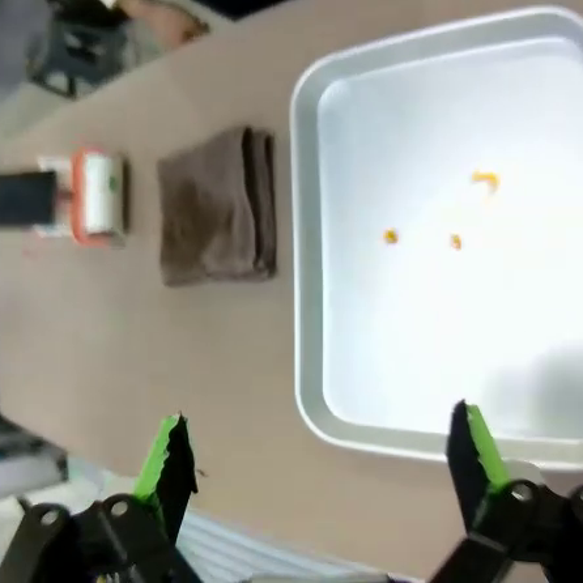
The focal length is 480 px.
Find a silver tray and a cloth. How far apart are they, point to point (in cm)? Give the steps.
Silver tray: pixel (520, 322), depth ≈ 31.4 cm
Cloth: pixel (215, 184), depth ≈ 50.1 cm
Gap across the image ≈ 27.1 cm
Depth gap = 50.1 - 31.4 = 18.7 cm
Total distance = sqrt(gap across the image^2 + depth gap^2) = sqrt(27.1^2 + 18.7^2) = 32.9 cm
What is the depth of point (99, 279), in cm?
66.0
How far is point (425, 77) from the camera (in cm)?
36.4
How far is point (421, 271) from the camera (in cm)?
37.0
